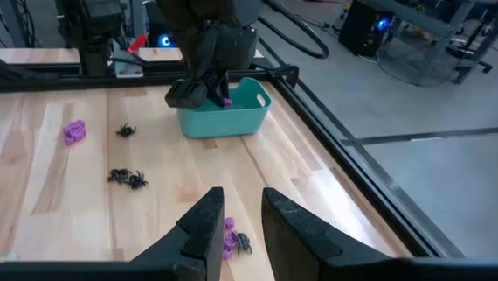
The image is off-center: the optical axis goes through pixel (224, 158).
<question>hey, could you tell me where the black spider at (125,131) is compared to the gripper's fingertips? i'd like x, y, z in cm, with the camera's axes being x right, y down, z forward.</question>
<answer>-16.4, -5.7, 34.1</answer>
